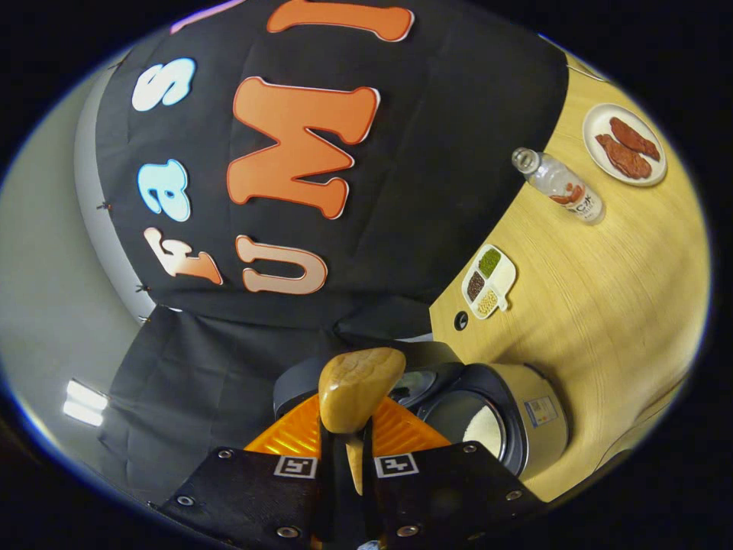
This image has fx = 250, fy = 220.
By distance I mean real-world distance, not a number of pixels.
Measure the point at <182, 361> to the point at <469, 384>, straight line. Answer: about 125 cm
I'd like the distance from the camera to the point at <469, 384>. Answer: about 28 cm
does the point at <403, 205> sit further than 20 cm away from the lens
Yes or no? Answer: yes
